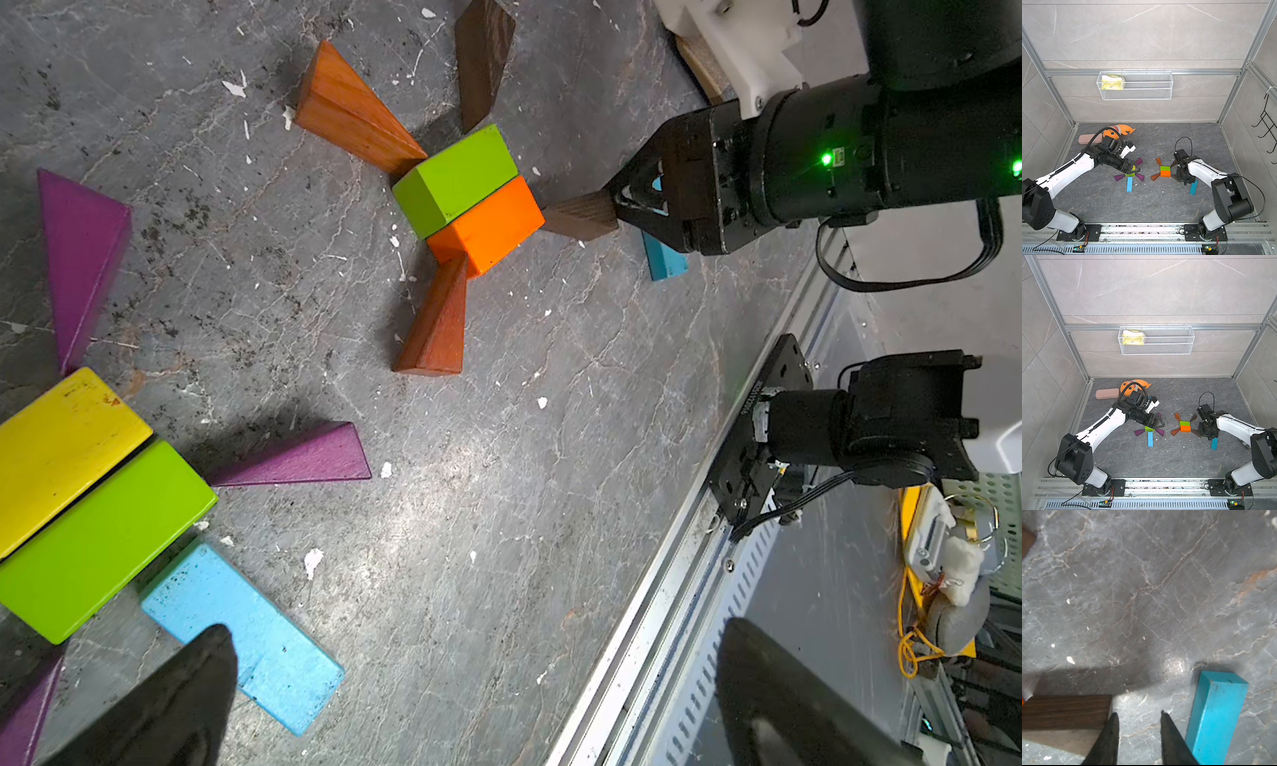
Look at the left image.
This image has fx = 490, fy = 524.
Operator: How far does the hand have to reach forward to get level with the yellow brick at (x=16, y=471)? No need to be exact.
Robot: 0.06 m.
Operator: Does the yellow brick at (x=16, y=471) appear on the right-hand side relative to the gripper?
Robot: no
